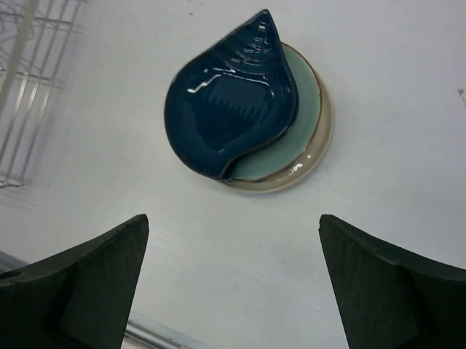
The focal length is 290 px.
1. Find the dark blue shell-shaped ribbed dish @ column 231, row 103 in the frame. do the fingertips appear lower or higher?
In the frame, the fingertips appear lower than the dark blue shell-shaped ribbed dish @ column 231, row 103.
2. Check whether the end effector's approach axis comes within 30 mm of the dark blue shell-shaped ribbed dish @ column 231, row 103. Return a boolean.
False
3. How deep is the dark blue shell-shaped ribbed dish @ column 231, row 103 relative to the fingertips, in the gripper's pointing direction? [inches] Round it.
Looks like 9 in.
